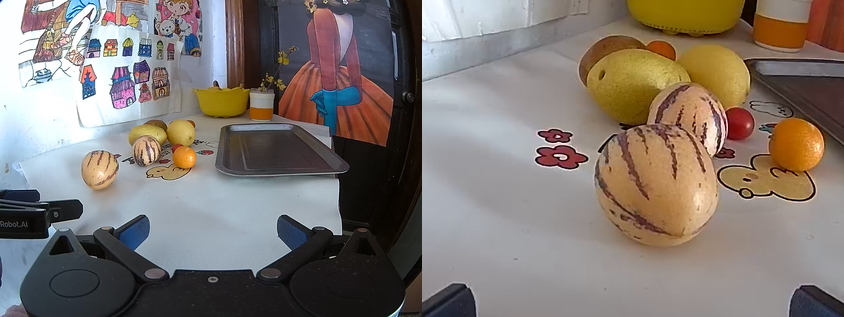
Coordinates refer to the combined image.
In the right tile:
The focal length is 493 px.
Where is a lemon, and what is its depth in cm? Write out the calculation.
Position in the image: (718, 75)
Opposite edges: (690, 48), (747, 94)
Apparent span = sqrt((747 - 690)**2 + (94 - 48)**2) = 73 px
Real span ~ 5.5 cm
Depth = focal length * real span / apparent span = 493 * 5.5 / 73 = 37.1 cm
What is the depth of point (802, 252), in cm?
22.1
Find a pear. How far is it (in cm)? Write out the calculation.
Position in the image: (633, 85)
Opposite edges: (602, 109), (660, 56)
Apparent span = sqrt((660 - 602)**2 + (109 - 56)**2) = 79 px
Real span ~ 5.3 cm
Depth = focal length * real span / apparent span = 493 * 5.3 / 79 = 33.1 cm
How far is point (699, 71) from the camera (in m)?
0.355
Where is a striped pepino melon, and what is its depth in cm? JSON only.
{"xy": [657, 185], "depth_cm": 19.1}
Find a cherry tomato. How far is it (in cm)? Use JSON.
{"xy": [740, 123], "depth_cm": 33.3}
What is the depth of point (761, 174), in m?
0.293
